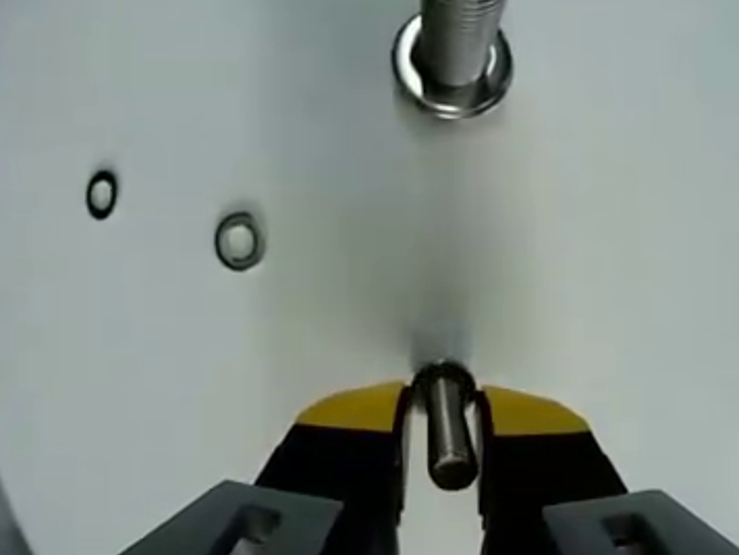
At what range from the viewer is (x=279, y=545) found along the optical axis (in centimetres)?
5.8

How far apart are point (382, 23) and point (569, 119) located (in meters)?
0.073

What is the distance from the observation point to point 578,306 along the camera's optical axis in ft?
0.432

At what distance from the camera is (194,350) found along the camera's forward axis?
0.149 m

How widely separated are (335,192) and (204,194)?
47mm

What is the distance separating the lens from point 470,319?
136 mm

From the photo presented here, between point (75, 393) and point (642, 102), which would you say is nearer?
point (642, 102)

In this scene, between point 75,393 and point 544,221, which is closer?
point 544,221

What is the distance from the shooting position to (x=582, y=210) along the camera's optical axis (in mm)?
130

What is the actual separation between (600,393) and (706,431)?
0.056 meters

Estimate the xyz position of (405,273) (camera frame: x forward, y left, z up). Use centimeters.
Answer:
(13.8, -1.1, 0.1)

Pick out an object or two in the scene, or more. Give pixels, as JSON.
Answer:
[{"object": "small bolt", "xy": [449, 431]}]

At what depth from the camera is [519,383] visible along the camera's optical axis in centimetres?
13.5

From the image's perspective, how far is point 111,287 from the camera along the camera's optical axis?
0.500 feet

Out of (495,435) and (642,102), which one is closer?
(495,435)

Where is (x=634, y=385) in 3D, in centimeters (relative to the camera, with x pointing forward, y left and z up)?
(13.1, -8.9, -4.1)

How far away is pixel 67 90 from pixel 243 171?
4.18 inches

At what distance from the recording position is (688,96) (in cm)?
12.1
